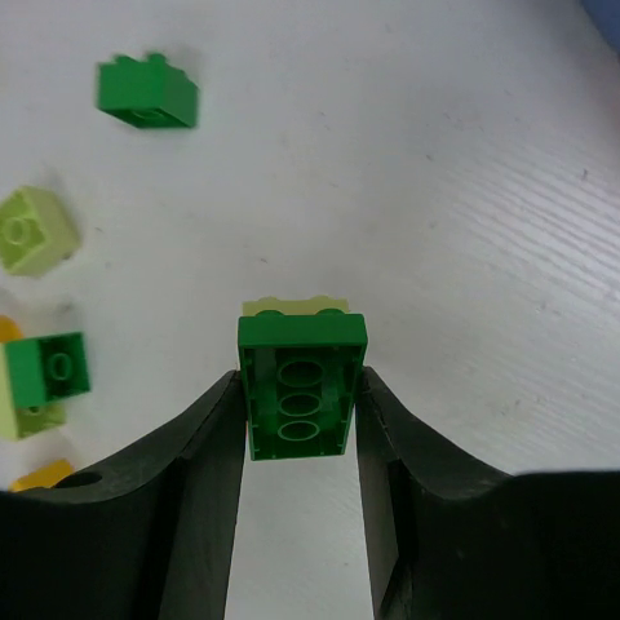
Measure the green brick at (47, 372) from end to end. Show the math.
Actual size: about 3.1 cm
Edges: (42, 337), (52, 401)
Size in the image = sqrt((52 - 42)^2 + (401 - 337)^2) = 65 px
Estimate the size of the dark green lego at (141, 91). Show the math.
Actual size: about 4.2 cm
Edges: (98, 91), (196, 91)
Size in the image = 196 - 98 = 98 px
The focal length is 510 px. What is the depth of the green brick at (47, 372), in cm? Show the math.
Distance = focal length * actual size / size in the image = 510 * 3.1 / 65 = 24.3 cm
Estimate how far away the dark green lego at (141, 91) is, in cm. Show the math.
Distance = focal length * actual size / size in the image = 510 * 4.2 / 98 = 21.9 cm
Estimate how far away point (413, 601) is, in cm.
7.0
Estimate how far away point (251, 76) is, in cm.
22.9
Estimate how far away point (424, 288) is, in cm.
21.4
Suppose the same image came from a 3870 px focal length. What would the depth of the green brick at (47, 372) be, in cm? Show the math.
Distance = focal length * actual size / size in the image = 3870 * 3.1 / 65 = 184.6 cm
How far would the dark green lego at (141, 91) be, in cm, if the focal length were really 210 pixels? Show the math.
Distance = focal length * actual size / size in the image = 210 * 4.2 / 98 = 9.0 cm
